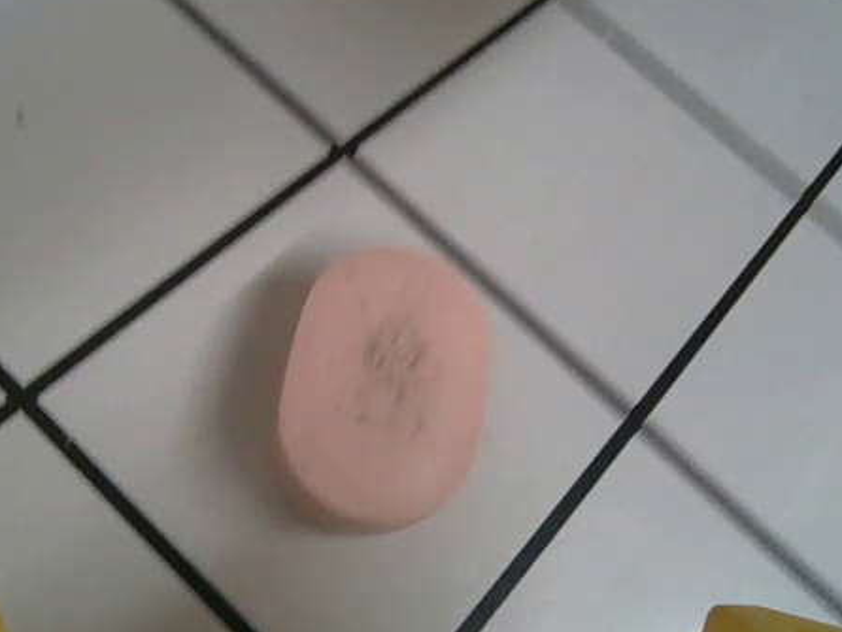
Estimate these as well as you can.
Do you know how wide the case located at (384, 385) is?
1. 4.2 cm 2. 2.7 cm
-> 1. 4.2 cm
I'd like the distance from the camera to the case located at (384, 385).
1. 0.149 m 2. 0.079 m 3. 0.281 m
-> 1. 0.149 m
